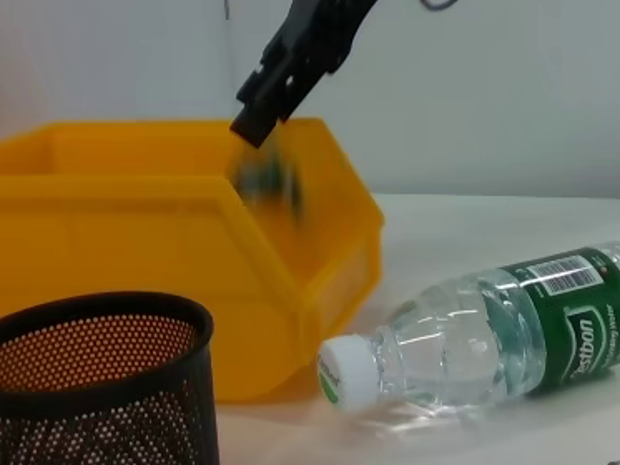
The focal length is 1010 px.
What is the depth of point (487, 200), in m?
0.832
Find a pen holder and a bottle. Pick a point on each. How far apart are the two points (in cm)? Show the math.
Pen holder: pixel (82, 425), depth ≈ 29.9 cm
Bottle: pixel (517, 324), depth ≈ 46.1 cm
Offset across the image ≈ 15.7 cm
Depth offset = 46.1 - 29.9 = 16.2 cm
Straight-line distance = sqrt(offset across the image^2 + depth offset^2) = sqrt(15.7^2 + 16.2^2) = 22.6 cm
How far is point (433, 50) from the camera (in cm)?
84.8
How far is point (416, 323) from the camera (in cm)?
45.7
